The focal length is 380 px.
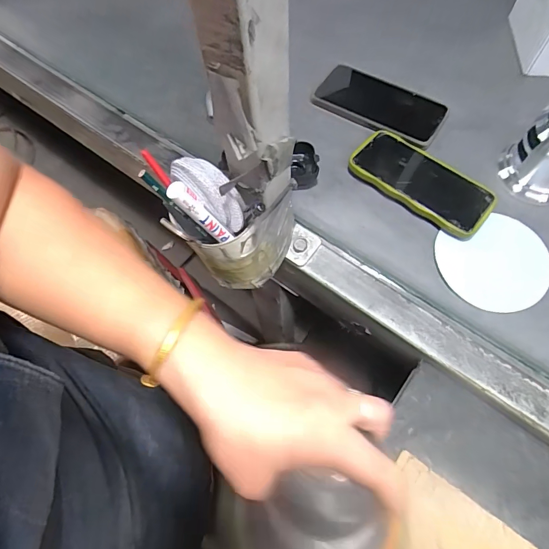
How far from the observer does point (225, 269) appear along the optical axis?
0.382 m

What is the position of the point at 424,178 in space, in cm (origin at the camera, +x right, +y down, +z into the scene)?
(17.6, -11.3, 44.5)

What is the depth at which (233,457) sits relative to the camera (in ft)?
0.678

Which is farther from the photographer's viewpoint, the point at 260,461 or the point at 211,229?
the point at 211,229

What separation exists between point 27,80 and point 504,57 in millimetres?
748

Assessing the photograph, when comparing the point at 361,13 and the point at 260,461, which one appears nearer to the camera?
the point at 260,461

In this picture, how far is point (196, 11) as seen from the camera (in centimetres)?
20.8

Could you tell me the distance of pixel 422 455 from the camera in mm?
346

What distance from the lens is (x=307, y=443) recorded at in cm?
20.5

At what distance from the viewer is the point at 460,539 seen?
317 millimetres

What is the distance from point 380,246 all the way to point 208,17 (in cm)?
28.7

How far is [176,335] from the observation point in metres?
0.214

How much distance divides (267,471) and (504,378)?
266 mm

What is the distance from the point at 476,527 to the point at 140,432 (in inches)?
12.55

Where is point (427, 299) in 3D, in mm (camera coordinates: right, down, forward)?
(158, 26, 392)

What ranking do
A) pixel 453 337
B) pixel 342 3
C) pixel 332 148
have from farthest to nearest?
pixel 342 3, pixel 332 148, pixel 453 337

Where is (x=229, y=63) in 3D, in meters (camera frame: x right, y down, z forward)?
(-0.027, -0.126, 0.226)

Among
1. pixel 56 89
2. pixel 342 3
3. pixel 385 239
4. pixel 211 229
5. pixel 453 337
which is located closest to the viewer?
pixel 211 229

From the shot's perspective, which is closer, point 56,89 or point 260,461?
point 260,461

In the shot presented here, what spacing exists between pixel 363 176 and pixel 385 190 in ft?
0.099

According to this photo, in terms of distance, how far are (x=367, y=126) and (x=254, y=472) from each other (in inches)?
16.91

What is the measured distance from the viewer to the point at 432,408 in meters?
0.364

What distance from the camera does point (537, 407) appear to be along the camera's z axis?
343 mm
